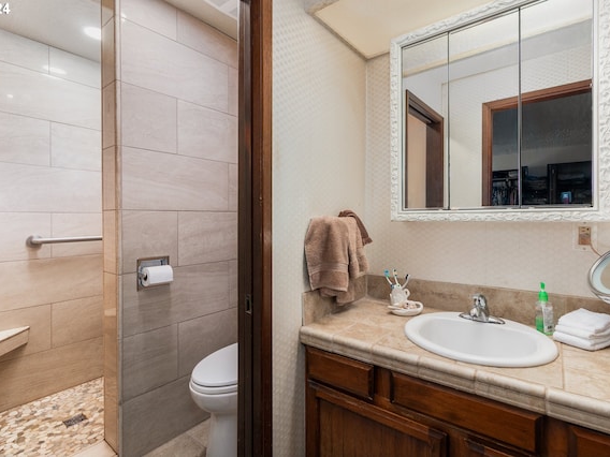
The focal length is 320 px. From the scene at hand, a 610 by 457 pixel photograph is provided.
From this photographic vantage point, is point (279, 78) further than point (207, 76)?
No

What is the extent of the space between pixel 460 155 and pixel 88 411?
103 inches

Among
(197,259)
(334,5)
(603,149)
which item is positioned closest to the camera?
(603,149)

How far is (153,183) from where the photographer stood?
5.50 feet

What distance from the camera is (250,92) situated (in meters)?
1.17

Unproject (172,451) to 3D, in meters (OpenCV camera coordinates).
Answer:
(-0.72, 1.21, 1.73)

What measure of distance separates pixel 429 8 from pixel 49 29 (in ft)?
7.11

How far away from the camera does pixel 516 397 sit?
2.76ft

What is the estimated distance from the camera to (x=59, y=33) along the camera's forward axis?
1.97m

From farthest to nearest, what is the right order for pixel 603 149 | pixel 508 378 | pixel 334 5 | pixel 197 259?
pixel 197 259 → pixel 334 5 → pixel 603 149 → pixel 508 378

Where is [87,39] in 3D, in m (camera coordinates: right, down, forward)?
(-1.39, -1.21, 2.04)

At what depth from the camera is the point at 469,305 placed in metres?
1.44

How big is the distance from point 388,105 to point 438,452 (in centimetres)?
152

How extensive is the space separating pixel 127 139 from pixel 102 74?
39 centimetres

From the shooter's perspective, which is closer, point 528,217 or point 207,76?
point 528,217

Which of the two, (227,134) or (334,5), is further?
(227,134)

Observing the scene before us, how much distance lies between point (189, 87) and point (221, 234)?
0.89 metres

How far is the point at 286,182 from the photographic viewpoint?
1.25 m

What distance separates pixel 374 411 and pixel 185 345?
1.22m

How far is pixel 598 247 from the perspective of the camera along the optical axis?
1181 millimetres

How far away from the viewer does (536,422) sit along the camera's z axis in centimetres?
82

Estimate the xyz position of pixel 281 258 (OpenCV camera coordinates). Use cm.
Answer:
(-9, 11, 123)

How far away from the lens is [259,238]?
3.78 feet
